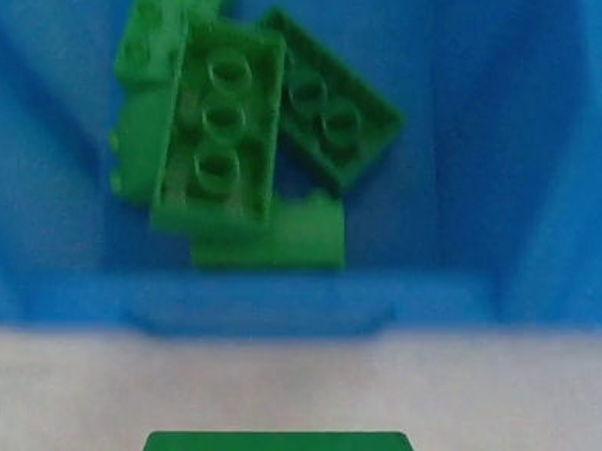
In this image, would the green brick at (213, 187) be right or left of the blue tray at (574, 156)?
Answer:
Left
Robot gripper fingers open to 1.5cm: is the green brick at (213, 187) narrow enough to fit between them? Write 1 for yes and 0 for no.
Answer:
0
